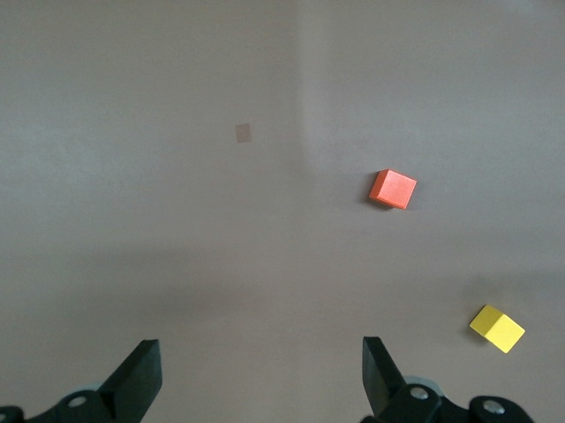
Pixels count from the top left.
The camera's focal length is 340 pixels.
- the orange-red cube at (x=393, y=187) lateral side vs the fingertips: right
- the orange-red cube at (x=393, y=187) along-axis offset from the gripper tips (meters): 0.373
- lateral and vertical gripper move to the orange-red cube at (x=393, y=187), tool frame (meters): right: 0.177 and up: 0.073
